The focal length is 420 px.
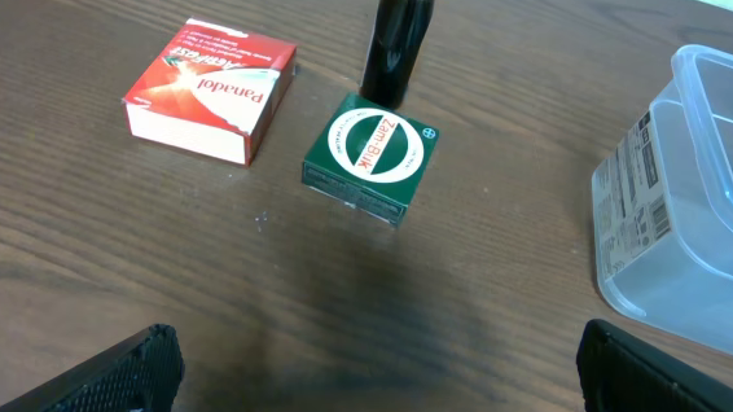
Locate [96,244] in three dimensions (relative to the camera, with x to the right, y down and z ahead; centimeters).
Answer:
(-13.2, 1.9, 20.6)

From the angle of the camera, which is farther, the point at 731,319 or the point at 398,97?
the point at 398,97

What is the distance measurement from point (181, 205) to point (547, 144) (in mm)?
249

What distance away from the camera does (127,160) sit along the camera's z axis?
0.235m

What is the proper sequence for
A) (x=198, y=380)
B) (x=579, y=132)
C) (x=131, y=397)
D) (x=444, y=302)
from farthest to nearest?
(x=579, y=132) > (x=444, y=302) > (x=198, y=380) > (x=131, y=397)

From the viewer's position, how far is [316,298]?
0.211m

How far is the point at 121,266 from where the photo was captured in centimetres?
20.2

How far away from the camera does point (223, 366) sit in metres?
0.187

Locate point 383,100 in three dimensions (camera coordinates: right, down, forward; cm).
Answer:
(1.2, -7.1, 28.3)

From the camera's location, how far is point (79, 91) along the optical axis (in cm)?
25.5

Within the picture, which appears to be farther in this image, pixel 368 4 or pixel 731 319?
pixel 368 4

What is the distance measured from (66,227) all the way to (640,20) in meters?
0.551

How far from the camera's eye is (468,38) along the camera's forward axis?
36.5 centimetres

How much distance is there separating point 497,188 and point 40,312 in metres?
0.252

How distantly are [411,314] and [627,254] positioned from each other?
0.372 ft

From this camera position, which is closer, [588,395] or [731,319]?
[588,395]

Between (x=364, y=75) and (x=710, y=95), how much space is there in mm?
197

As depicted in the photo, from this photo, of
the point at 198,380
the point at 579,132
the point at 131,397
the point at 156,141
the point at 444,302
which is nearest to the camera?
the point at 131,397

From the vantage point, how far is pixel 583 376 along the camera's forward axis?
0.095 m

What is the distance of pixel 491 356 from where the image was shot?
0.211 metres

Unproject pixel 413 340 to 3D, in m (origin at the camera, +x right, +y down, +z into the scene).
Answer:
(0.023, 0.066, 0.209)

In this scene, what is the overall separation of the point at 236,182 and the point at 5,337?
0.121 m

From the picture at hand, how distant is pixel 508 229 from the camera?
256 mm
